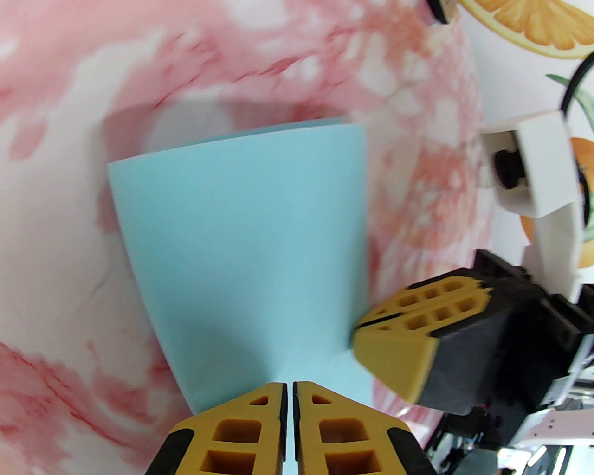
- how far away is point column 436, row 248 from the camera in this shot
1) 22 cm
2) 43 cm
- 1) 22 cm
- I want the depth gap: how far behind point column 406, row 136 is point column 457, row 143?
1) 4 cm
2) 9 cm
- 2) 9 cm
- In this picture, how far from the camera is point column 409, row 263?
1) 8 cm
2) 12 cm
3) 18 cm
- 3) 18 cm
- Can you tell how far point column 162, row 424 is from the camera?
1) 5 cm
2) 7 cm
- 2) 7 cm
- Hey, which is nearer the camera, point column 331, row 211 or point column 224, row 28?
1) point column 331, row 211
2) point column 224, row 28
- 2) point column 224, row 28
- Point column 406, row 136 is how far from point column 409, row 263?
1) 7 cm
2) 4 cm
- 1) 7 cm
